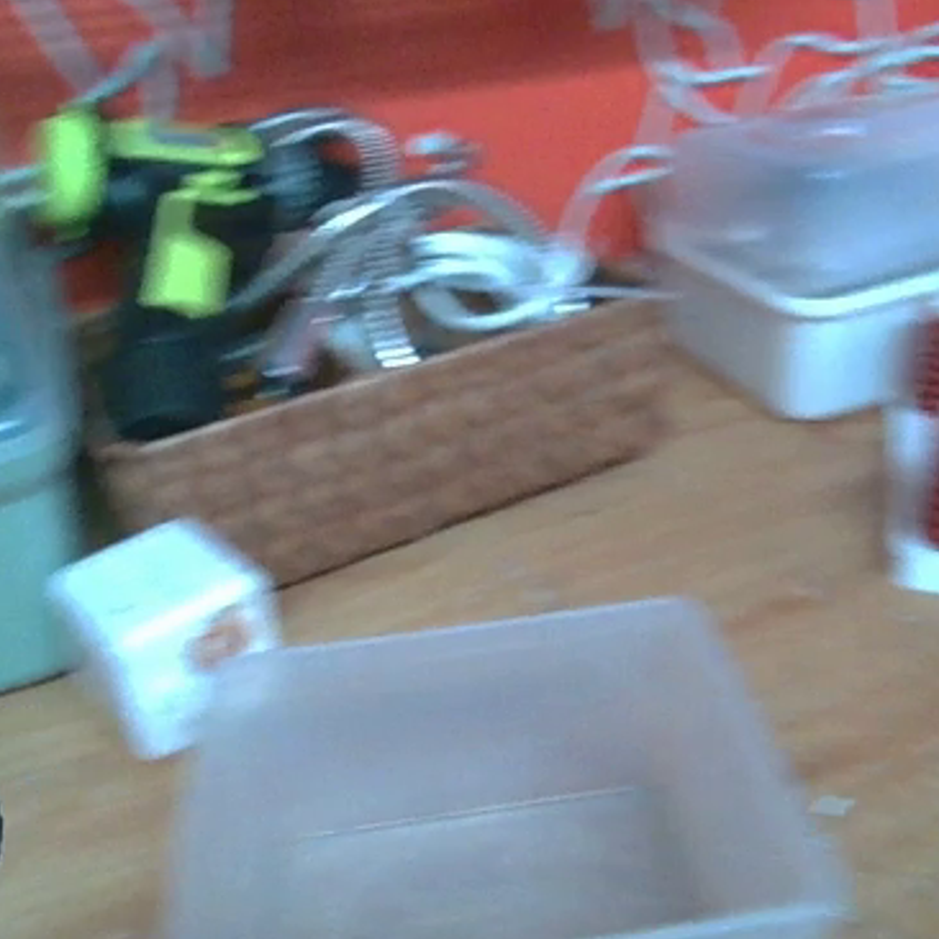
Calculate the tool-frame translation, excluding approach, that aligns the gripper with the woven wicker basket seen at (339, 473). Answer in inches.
Left 2.2 inches, then down 4.9 inches
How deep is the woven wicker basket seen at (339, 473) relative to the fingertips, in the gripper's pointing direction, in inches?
Approx. 11.7 inches
